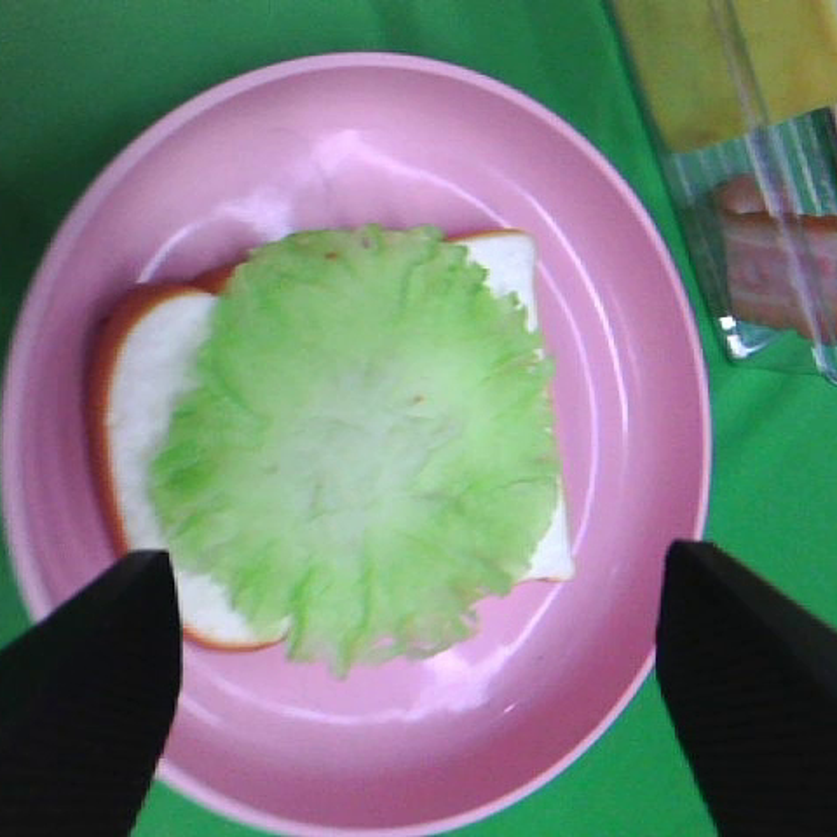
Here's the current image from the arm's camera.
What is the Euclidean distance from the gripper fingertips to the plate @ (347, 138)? 15.1 cm
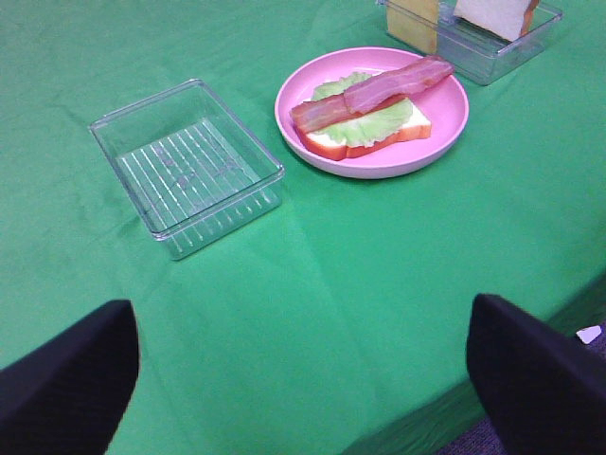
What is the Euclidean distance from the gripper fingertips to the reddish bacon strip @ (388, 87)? 44.5 cm
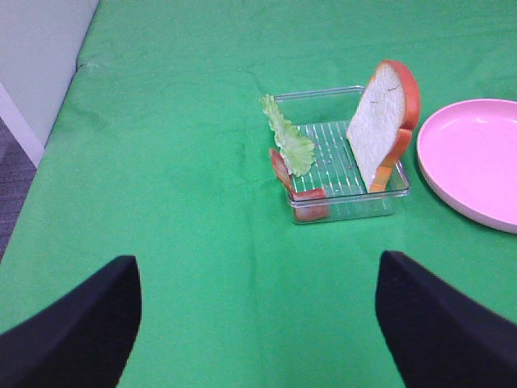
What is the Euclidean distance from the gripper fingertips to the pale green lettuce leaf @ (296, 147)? 42.6 cm
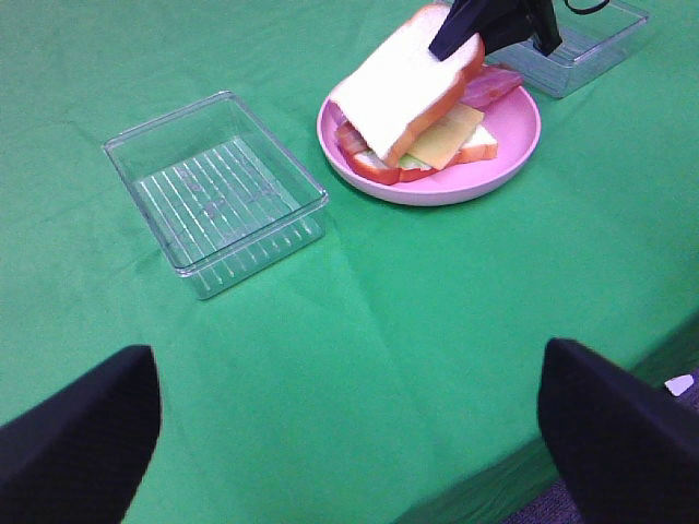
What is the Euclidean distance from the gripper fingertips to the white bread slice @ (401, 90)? 39.2 cm
